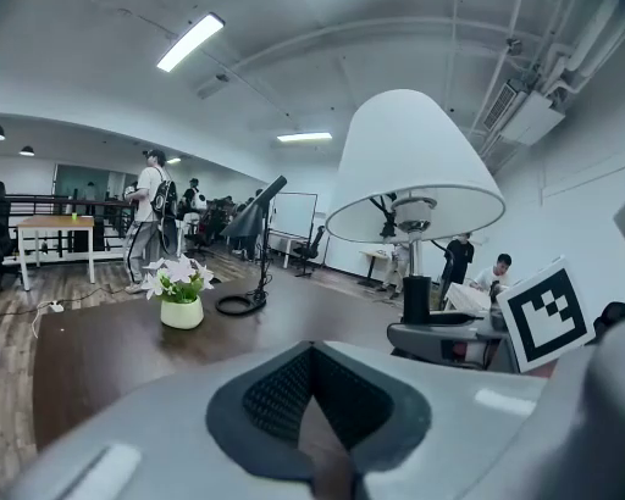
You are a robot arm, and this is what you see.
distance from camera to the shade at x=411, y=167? 0.4 feet.
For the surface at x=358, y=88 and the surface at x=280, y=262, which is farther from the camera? The surface at x=280, y=262.
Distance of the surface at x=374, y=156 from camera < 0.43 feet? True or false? False.
